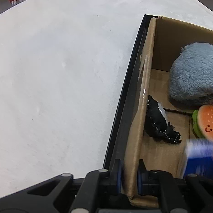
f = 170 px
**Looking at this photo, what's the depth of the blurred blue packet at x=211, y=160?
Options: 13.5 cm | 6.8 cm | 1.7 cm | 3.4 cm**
13.5 cm

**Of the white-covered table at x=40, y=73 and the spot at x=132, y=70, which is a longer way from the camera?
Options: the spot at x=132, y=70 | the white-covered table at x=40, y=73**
the white-covered table at x=40, y=73

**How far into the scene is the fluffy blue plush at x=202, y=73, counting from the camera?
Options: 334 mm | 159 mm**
159 mm

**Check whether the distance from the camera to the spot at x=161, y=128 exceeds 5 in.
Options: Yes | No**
Yes

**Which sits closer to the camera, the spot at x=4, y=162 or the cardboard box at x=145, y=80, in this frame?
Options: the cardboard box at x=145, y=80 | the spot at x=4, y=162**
the cardboard box at x=145, y=80

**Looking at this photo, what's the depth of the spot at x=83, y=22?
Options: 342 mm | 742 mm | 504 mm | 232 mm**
342 mm

